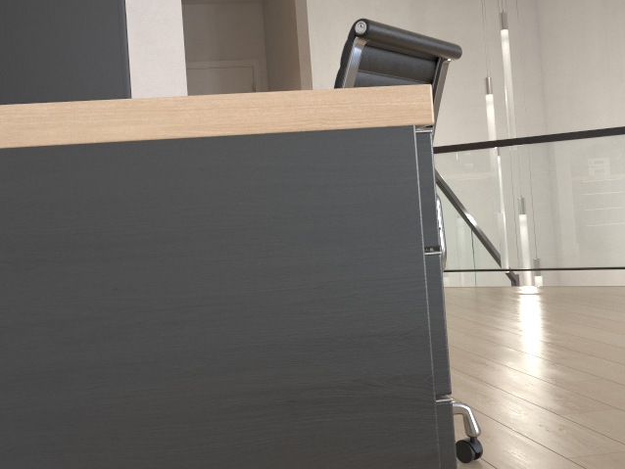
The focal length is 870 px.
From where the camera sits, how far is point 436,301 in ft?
2.99

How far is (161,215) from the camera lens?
0.84 m

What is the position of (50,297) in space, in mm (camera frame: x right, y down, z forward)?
(-251, 60, 820)

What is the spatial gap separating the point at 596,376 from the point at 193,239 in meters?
2.45

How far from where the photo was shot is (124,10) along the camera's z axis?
1.35 m

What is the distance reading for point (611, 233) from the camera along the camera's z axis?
568 centimetres

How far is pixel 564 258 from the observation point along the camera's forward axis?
5852 millimetres

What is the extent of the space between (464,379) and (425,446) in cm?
223

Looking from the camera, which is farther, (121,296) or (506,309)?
(506,309)

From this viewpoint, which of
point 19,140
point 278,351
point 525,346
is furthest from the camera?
point 525,346

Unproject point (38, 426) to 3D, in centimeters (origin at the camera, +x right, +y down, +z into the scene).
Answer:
(-26, 18, 82)

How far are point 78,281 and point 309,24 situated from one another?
21.0 feet

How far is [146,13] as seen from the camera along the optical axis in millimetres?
3780

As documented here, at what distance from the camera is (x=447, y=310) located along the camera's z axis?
4.95 meters

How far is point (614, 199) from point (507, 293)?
0.90 m

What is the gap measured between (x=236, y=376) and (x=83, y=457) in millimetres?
165

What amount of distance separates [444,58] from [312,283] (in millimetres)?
1270

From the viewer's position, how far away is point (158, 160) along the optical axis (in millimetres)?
840

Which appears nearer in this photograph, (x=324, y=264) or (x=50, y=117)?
(x=50, y=117)

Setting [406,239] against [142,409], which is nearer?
[142,409]

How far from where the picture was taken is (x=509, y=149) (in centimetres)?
600

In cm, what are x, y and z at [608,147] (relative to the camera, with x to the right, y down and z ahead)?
(188, -56, 565)

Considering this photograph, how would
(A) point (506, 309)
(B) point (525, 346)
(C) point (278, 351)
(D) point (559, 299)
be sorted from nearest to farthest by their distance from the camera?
(C) point (278, 351), (B) point (525, 346), (A) point (506, 309), (D) point (559, 299)
